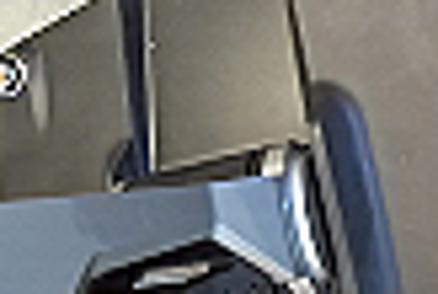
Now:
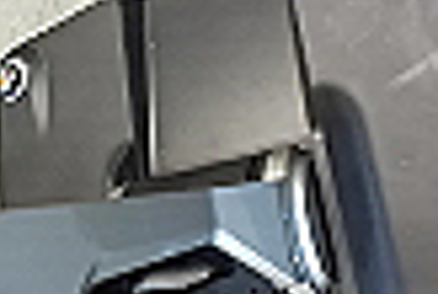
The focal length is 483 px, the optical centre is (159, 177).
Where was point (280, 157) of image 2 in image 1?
[279, 152]
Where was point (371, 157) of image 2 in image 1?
[369, 153]
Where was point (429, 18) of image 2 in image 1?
[428, 13]
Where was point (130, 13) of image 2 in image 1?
[129, 11]
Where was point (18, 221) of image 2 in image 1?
[16, 212]
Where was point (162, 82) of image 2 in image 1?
[162, 79]
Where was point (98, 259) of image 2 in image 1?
[98, 252]
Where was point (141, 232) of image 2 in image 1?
[140, 228]
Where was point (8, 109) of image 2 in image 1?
[8, 105]
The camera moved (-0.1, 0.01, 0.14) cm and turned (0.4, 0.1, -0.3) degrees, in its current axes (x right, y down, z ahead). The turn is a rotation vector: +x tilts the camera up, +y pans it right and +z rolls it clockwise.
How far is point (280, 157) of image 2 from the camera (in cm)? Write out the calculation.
In image 1: (279, 152)
Lens distortion: small
Corrected for the turn = (279, 152) rotated by (-0.4, -0.1, 0.3) degrees = (278, 156)
Shift in x = 278 - 280 = -2 px, too small to triangulate
Estimated depth ≈ 36.2 cm
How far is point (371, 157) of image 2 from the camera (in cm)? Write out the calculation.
In image 1: (369, 153)
Lens distortion: small
Corrected for the turn = (369, 153) rotated by (-0.4, -0.1, 0.3) degrees = (368, 157)
Shift in x = 368 - 371 = -3 px, too small to triangulate
Estimated depth ≈ 38.4 cm
